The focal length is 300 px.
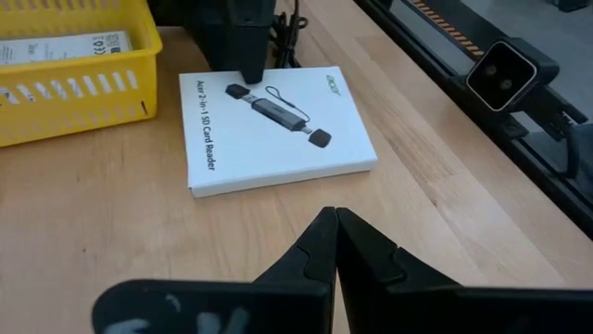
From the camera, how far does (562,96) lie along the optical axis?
0.715ft

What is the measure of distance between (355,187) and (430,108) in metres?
0.12

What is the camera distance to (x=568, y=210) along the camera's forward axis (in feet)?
0.70

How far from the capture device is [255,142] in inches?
7.27

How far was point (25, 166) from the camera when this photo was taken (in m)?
0.17

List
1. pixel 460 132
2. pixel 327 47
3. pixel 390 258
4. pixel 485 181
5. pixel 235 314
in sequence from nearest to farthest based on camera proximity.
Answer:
pixel 235 314, pixel 390 258, pixel 485 181, pixel 460 132, pixel 327 47

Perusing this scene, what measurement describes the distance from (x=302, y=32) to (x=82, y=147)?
0.738ft

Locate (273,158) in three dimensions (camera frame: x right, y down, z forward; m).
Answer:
(-0.015, -0.008, 0.183)

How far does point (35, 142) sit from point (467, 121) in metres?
0.32

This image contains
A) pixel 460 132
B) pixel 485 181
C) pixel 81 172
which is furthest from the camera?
pixel 460 132

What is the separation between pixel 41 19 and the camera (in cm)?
21.2

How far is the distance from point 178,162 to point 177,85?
7.7cm

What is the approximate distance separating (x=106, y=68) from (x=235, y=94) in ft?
0.24

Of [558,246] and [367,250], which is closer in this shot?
[367,250]

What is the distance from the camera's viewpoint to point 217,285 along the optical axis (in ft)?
0.12

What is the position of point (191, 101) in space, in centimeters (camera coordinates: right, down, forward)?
(-6.9, -4.4, 19.1)

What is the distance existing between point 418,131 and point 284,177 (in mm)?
123

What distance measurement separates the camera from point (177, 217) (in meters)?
0.16

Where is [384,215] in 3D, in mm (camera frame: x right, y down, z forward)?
(53, 28, 185)

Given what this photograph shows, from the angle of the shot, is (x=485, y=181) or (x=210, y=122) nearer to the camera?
(x=210, y=122)

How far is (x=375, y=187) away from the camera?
197 millimetres

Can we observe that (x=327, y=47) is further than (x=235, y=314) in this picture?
Yes

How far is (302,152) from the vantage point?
0.19 meters
